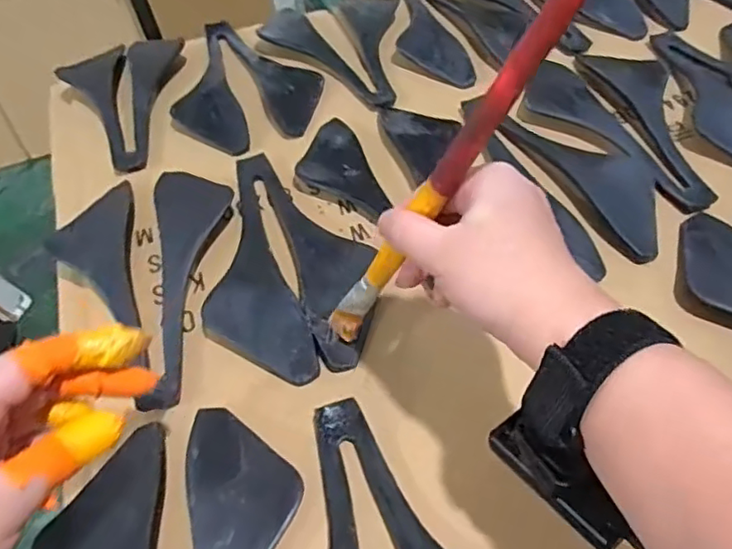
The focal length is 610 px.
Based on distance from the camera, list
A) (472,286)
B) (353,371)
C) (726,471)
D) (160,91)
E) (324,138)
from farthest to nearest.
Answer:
(160,91) → (324,138) → (353,371) → (472,286) → (726,471)

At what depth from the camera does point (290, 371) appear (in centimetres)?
40.8

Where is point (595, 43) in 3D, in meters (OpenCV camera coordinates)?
(0.245, -0.245, 0.632)

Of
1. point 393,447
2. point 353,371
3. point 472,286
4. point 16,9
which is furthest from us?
point 16,9

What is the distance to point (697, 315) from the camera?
39.9 centimetres

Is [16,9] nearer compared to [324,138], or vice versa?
[324,138]

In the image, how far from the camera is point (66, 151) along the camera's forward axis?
0.67 meters

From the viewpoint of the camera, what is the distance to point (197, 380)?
16.83 inches

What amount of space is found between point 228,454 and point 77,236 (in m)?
0.23

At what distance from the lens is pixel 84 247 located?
494 millimetres

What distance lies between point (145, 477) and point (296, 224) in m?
0.22

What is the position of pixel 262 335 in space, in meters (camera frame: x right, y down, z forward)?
(-0.069, 0.042, 0.426)

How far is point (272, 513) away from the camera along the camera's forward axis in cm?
34.1

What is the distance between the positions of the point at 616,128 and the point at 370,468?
1.143ft

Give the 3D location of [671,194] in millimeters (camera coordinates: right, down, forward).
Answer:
(240, -63, 459)

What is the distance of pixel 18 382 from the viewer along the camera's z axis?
28.4 centimetres

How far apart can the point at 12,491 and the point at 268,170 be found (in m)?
0.36

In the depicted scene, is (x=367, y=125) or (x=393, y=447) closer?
(x=393, y=447)

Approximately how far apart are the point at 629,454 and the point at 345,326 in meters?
0.23

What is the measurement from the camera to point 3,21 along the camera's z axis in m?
1.19

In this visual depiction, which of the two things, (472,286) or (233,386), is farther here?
(233,386)

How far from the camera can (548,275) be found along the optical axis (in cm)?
24.7

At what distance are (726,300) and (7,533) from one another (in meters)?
0.41
